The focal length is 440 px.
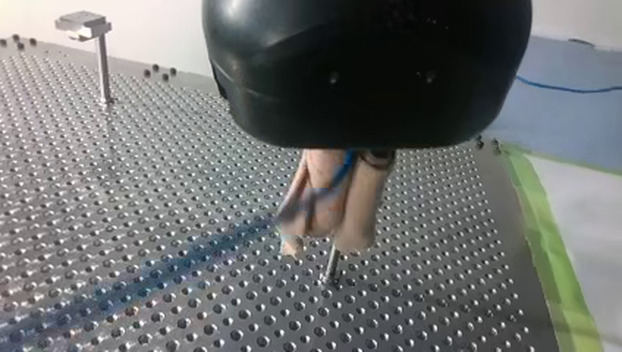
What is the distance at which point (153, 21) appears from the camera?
109.6cm

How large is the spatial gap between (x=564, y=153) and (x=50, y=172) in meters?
0.725

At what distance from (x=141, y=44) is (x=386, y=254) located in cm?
94.9

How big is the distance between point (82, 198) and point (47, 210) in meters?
0.032

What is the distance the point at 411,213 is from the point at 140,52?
2.997 ft

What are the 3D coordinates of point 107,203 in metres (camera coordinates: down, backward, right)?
(0.013, -0.434, -0.202)

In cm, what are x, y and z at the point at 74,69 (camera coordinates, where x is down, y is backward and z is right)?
(-18.0, -67.0, -36.2)

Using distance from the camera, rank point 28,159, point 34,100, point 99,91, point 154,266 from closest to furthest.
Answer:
point 154,266 → point 28,159 → point 34,100 → point 99,91

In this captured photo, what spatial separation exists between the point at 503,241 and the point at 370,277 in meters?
0.177

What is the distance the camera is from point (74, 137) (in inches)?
20.43

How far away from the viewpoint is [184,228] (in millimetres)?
424

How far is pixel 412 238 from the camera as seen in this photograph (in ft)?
1.527

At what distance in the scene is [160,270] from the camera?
37.5cm

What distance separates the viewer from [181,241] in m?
0.408

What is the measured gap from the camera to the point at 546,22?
1.183 m

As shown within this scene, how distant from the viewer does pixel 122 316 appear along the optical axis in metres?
0.332

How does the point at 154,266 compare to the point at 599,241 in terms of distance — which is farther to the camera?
the point at 599,241

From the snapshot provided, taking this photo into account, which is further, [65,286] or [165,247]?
[165,247]

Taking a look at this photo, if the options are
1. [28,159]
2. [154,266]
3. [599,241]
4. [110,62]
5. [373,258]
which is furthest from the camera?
[110,62]

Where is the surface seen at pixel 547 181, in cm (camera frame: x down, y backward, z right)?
(-1.2, -63.1, 32.7)

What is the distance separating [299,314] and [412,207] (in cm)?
21.4

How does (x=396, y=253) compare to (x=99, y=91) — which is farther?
(x=99, y=91)

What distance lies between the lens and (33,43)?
728 mm
